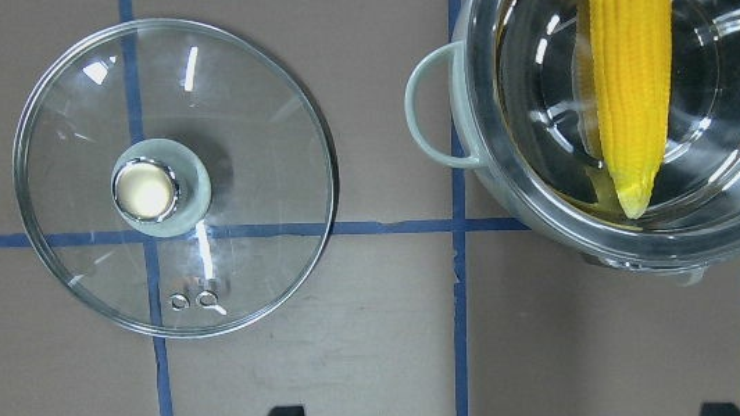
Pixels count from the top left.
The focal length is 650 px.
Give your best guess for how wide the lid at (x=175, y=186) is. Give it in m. 0.238m.
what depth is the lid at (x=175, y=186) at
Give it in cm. 43.8cm.
